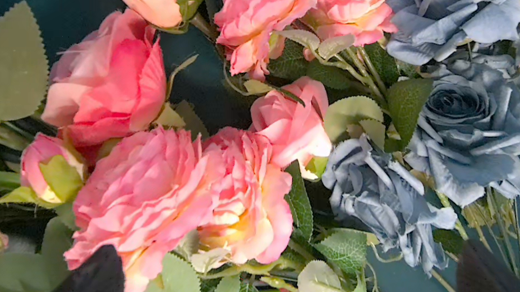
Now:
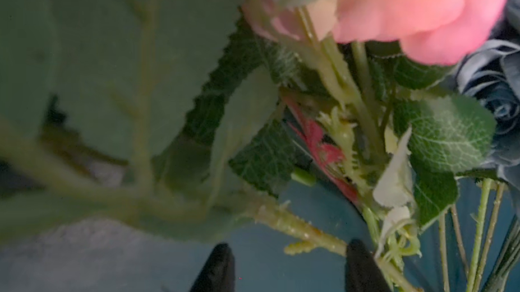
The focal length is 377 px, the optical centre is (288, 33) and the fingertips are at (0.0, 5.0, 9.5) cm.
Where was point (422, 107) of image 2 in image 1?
[319, 246]
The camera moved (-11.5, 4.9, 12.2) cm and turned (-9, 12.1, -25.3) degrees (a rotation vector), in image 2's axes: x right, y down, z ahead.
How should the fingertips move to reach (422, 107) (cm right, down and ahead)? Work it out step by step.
Same point in image 1: (319, 246)
Lens distortion: small
Corrected for the turn = (319, 246) rotated by (9, -12.1, 25.3) degrees = (164, 156)
Shift in x = 164 − 422 = -258 px
Pixels from centre = 164 − 288 = -124 px
Depth = (focal length × move right − pixels from centre × move ahead) / shift = (377 × (-11.5) − (-124) × 12.2) / (-258) = (-4335.5 − (-1512.8)) / (-258) = -2822.7 / (-258) = 10.9 cm
Right of the camera ≈ 3.9 cm
Down from the camera ≈ 2.0 cm
Offset = (right, down, depth) − fingertips = (3.9, 2.0, 10.9) − (0.0, 5.0, 9.5) = (3.9, -3.0, 1.4) cm
Is that point where the fingertips would close? no
